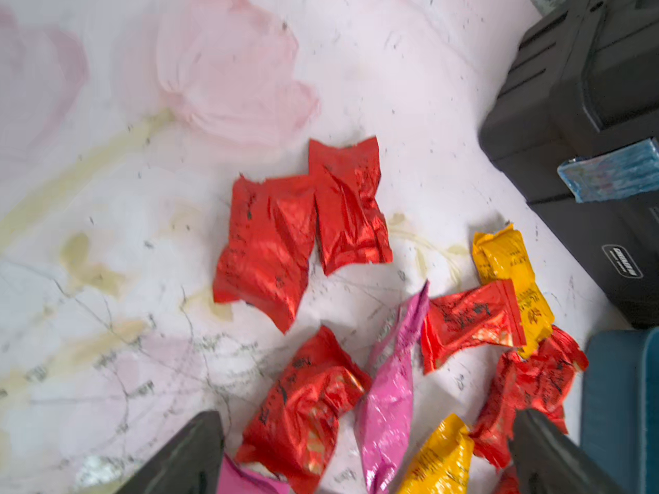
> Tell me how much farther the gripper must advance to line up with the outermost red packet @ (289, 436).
About 6.7 cm
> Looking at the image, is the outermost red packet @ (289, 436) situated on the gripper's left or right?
Left
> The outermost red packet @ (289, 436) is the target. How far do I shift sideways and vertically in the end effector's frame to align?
Left by 4.5 cm, down by 10.0 cm
